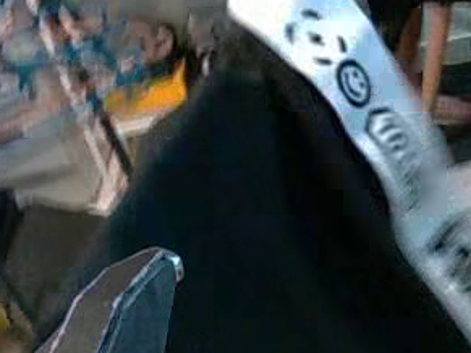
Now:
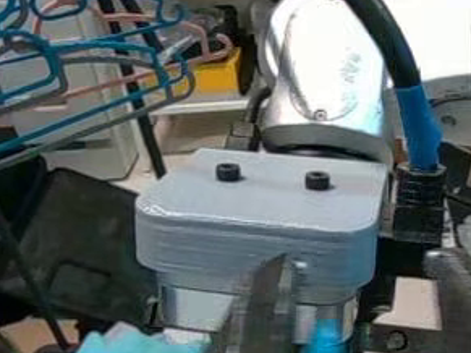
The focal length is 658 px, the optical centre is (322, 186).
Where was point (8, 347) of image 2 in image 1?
[24, 333]
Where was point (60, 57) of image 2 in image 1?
[27, 65]
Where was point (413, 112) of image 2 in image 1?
moved
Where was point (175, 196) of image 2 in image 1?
moved
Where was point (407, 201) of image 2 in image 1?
moved
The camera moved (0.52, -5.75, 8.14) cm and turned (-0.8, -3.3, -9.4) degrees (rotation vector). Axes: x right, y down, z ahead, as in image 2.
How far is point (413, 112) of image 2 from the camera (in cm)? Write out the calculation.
Match in image 1: it moved, so can't triangulate
Depth ≈ 15.8 cm
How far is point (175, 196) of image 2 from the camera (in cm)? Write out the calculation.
Match in image 1: it moved, so can't triangulate
Depth ≈ 14.3 cm
